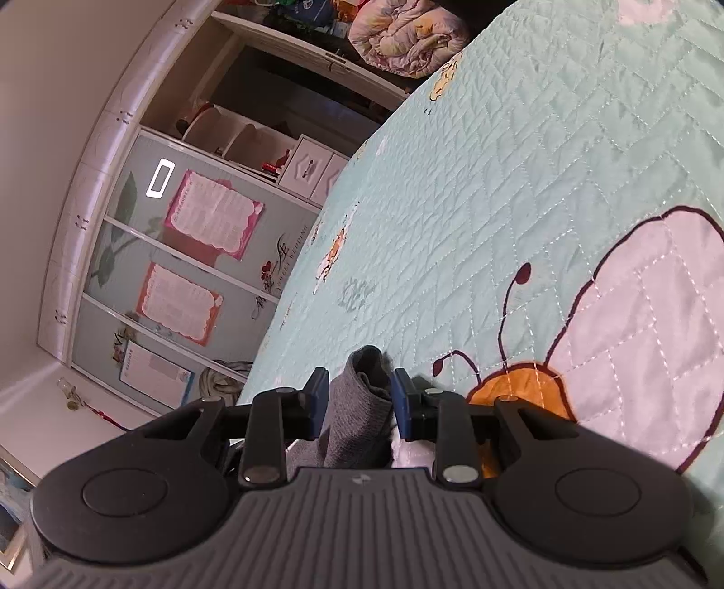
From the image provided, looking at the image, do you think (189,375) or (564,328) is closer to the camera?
(564,328)

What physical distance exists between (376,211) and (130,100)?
2525 millimetres

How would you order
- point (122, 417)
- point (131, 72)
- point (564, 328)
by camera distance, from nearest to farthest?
point (564, 328), point (131, 72), point (122, 417)

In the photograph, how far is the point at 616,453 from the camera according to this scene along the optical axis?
0.049m

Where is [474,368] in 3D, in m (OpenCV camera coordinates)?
(0.041, 0.027, 0.119)

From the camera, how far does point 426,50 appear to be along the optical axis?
93.7 cm

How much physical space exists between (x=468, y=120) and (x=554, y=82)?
0.348 feet

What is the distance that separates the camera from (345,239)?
0.556 meters

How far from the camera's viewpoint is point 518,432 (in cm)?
6.6

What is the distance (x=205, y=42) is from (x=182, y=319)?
2203 mm

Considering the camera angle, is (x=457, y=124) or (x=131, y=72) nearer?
(x=457, y=124)

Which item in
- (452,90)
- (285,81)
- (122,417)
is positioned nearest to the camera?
(452,90)

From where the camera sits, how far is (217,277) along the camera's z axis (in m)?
2.191

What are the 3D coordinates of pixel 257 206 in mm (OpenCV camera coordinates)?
(-716, -597, 2130)

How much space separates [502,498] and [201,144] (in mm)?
2657

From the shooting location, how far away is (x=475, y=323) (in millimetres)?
130

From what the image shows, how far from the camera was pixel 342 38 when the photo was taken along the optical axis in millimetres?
2006

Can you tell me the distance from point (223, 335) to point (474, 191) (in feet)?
7.906

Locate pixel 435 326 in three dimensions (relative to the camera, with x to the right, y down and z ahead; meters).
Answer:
(0.035, 0.015, 0.160)

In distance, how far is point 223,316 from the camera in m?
2.267

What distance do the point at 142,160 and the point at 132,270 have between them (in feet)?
2.624

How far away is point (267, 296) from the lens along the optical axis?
228.2 centimetres

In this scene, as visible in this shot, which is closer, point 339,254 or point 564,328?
point 564,328
